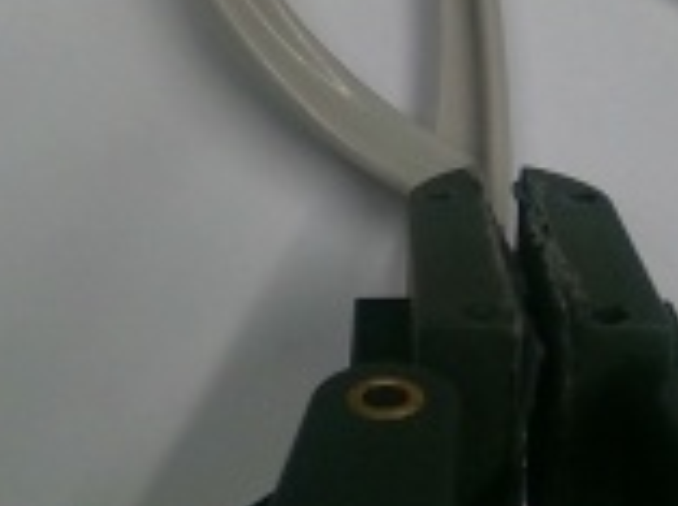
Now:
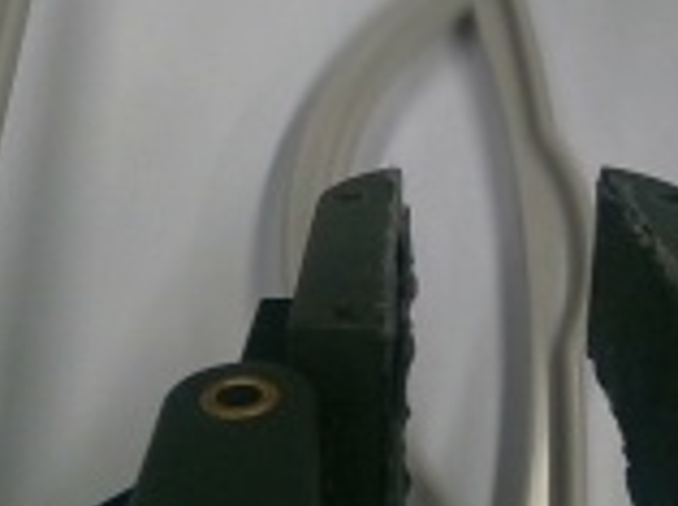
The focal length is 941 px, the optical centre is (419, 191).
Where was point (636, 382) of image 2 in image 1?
on the gripper
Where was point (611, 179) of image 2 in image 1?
on the gripper
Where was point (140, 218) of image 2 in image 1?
out of view
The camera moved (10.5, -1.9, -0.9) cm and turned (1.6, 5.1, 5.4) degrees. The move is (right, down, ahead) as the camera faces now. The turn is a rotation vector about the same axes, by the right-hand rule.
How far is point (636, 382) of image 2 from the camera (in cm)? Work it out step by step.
In image 1: it moves with the camera, so can't triangulate
Depth by eye ≈ 9.1 cm
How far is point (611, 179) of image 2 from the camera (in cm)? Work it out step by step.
In image 1: it moves with the camera, so can't triangulate
Depth by eye ≈ 10.8 cm
